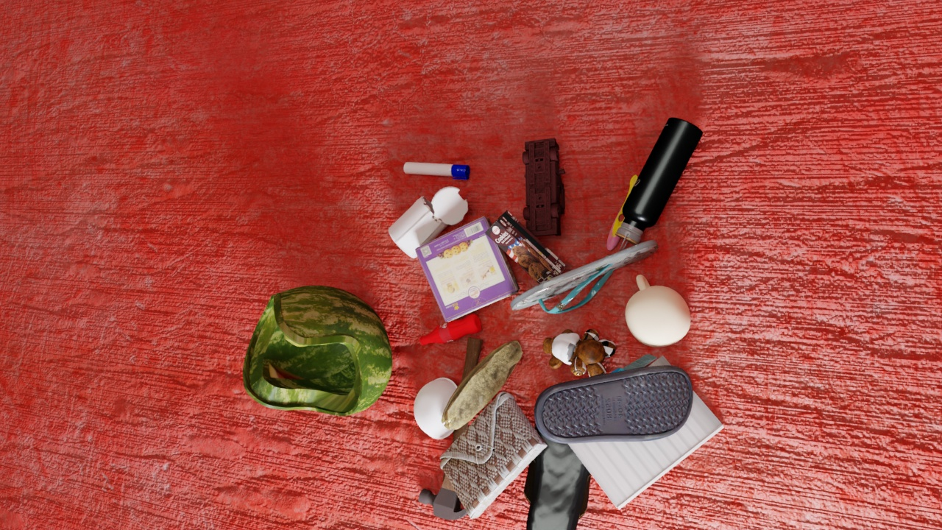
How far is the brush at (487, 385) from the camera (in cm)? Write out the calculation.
Edges: (443, 423), (520, 346)
Physical span across the line of sight ≈ 19.1 cm
Span in pixels = √((520 - 443)² + (423 - 346)²) = 109 px
Focal length ≈ 680 px
Depth = focal length × physical span / span in pixels = 680 × 19.1 / 109 = 119.2 cm
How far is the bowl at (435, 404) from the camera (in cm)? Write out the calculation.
Edges: (436, 378), (436, 439)
Physical span across the line of sight ≈ 10.9 cm
Span in pixels = 439 - 378 = 61 px
Depth = focal length × physical span / span in pixels = 680 × 10.9 / 61 = 121.5 cm
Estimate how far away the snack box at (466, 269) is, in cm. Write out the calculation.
Edges: (450, 232), (483, 307)
Physical span across the line of sight ≈ 14.8 cm
Span in pixels = √((483 - 450)² + (307 - 232)²) = 82 px
Depth = focal length × physical span / span in pixels = 680 × 14.8 / 82 = 122.7 cm
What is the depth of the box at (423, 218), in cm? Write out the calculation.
Edges: (394, 242), (459, 189)
Physical span across the line of sight ≈ 15.7 cm
Span in pixels = √((459 - 394)² + (242 - 189)²) = 84 px
Depth = focal length × physical span / span in pixels = 680 × 15.7 / 84 = 127.1 cm
